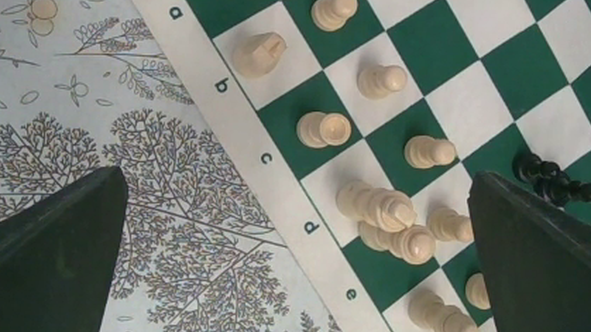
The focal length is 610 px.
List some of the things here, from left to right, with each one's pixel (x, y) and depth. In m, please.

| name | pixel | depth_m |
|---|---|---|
| beige chess piece | [257, 55] | 0.243 |
| beige chess piece | [315, 129] | 0.259 |
| beige chess piece | [375, 82] | 0.272 |
| beige chess piece | [385, 209] | 0.237 |
| beige chess piece | [413, 245] | 0.238 |
| beige chess piece | [421, 151] | 0.281 |
| beige chess piece | [446, 223] | 0.287 |
| black chess piece | [529, 168] | 0.304 |

